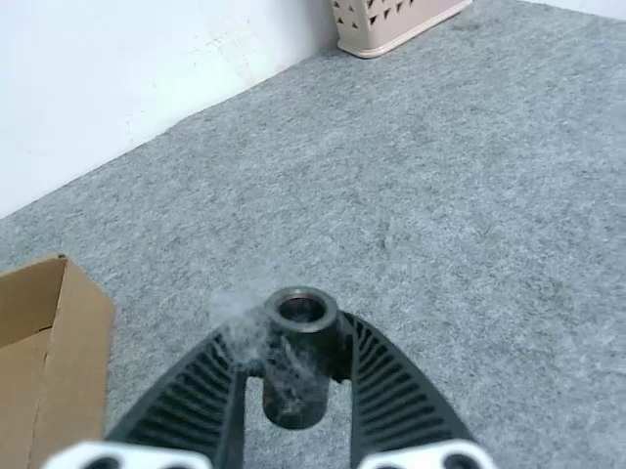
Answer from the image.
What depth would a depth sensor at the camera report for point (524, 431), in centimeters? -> 18.2 cm
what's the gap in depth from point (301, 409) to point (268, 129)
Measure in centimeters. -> 28.4 cm
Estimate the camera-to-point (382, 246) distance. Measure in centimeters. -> 26.9 cm
